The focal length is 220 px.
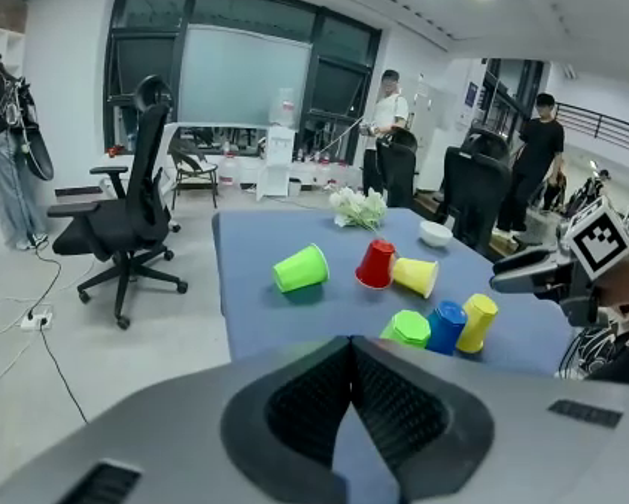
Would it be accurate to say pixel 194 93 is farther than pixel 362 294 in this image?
Yes

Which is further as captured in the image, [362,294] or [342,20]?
[342,20]

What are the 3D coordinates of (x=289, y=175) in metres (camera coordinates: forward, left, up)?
(2.890, 0.342, 1.017)

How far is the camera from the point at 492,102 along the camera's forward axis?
3108 mm

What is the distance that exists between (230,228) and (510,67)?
604.1cm

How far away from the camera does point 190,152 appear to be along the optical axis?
7.186 feet

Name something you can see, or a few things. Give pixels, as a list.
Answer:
- dark window wall (340, 90)

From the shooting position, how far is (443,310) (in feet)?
0.90

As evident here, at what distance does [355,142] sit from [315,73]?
120.2 cm

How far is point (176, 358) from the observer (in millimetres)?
959

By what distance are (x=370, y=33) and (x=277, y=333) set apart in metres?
4.05

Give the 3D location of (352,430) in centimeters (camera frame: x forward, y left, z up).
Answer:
(21.4, -3.6, -19.8)

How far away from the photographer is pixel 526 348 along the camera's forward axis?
301mm

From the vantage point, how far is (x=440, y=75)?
267.3cm

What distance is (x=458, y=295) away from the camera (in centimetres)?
42.7

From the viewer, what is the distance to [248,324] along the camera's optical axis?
12.62 inches

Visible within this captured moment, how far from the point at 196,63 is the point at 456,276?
11.114ft

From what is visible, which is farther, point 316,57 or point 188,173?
point 316,57
